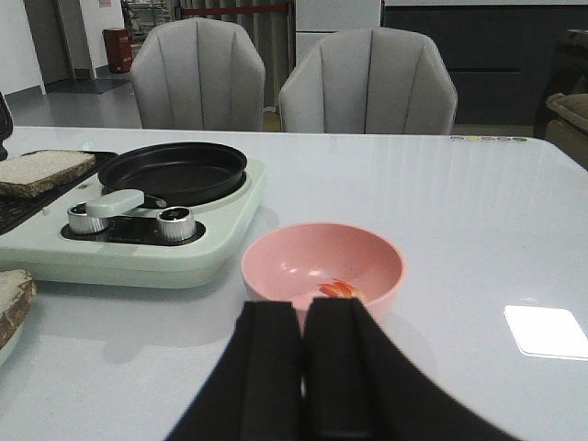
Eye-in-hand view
1. Taking depth into account, what's the distance between pixel (428, 157) and pixel (374, 333)?
around 71.0 centimetres
2. Taking depth into account, what's the distance between pixel (192, 267) and pixel (363, 388)?
around 31.5 centimetres
3. Taking depth into account, what's the distance between pixel (255, 73) and pixel (124, 136)?
around 85.0 centimetres
4. Checking: how far is pixel (363, 388) from my camera right now?
around 8.2 centimetres
